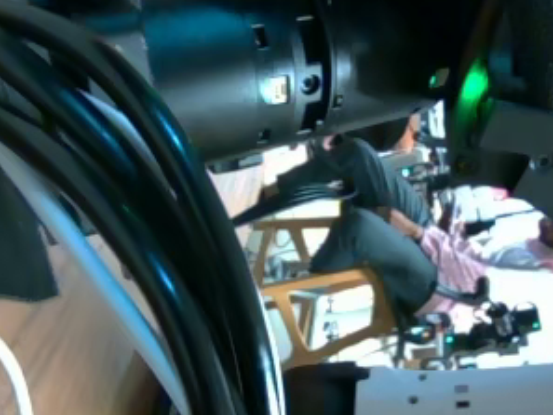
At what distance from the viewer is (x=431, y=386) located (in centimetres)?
37.3

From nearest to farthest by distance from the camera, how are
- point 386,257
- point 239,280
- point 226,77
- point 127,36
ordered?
point 239,280 < point 127,36 < point 226,77 < point 386,257

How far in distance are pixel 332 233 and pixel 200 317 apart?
1.908 meters

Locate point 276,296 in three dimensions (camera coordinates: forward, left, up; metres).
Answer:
(2.128, 0.001, -0.319)

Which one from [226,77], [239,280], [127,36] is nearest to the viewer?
[239,280]

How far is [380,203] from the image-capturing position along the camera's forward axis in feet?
6.820

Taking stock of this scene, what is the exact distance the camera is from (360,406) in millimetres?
379

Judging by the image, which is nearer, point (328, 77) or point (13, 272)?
point (13, 272)

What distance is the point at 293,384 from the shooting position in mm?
403

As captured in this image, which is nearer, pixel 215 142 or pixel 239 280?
pixel 239 280

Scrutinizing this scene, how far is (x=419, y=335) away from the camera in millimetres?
1961

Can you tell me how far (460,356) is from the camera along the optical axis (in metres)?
1.867

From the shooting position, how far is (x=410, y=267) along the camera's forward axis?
1876 mm

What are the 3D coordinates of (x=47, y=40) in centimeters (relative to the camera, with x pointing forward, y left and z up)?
(8.3, 3.1, 2.2)

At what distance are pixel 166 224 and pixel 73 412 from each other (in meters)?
0.352

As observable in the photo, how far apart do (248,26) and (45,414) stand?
0.295 m

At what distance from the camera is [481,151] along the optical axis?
0.173m

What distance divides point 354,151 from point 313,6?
2.035 m

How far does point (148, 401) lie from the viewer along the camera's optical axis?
45.4cm

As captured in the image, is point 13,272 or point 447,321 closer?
point 13,272

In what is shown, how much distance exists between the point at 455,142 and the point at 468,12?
0.037 m

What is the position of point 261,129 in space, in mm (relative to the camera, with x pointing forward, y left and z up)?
(170, 4, 21)

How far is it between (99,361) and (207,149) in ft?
0.976
